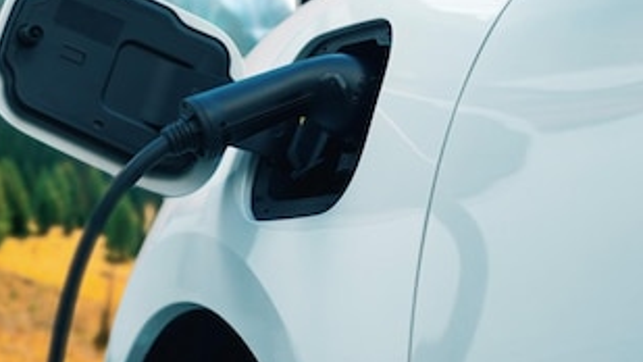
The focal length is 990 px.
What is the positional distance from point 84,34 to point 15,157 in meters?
58.3

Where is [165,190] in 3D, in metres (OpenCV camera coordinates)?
(-0.23, 0.01, 1.46)

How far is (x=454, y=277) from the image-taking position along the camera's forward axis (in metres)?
0.97

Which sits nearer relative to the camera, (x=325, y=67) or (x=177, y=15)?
(x=325, y=67)

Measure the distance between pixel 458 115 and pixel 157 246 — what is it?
0.77 m

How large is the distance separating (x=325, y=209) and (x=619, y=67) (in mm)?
446

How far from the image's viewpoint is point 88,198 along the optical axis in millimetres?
50011

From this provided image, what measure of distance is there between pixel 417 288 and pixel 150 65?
2.39 ft

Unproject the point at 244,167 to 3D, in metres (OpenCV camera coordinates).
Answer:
(-0.11, -0.02, 1.46)

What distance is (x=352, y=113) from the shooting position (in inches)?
51.2

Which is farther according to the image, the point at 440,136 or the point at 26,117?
the point at 26,117

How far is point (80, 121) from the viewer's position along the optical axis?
152cm

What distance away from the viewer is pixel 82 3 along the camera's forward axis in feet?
5.06

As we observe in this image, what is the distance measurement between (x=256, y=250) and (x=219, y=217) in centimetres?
16

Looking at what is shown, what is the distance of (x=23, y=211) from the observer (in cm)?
5097

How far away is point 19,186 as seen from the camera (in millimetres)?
52367

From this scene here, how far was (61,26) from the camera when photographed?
1.54 m

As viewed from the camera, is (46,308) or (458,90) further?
(46,308)

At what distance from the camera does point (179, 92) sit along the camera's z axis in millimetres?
1577

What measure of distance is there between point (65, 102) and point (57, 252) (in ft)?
167

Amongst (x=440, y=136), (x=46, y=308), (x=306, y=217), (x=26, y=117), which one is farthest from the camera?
(x=46, y=308)

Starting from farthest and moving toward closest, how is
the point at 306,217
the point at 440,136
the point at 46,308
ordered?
the point at 46,308 → the point at 306,217 → the point at 440,136

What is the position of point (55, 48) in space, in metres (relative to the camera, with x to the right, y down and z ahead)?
(-0.42, -0.21, 1.54)
